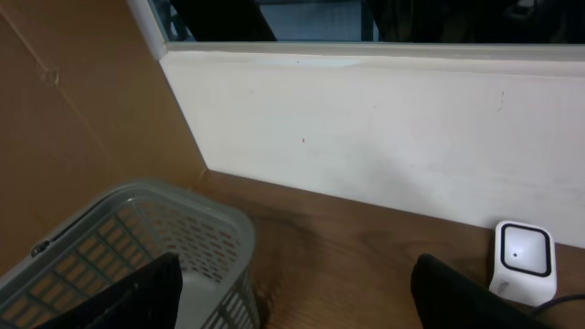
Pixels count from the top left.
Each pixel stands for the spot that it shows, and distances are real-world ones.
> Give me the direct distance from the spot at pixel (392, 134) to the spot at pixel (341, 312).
357 mm
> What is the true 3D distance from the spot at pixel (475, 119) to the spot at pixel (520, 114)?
62 mm
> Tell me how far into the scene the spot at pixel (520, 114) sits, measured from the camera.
468 mm
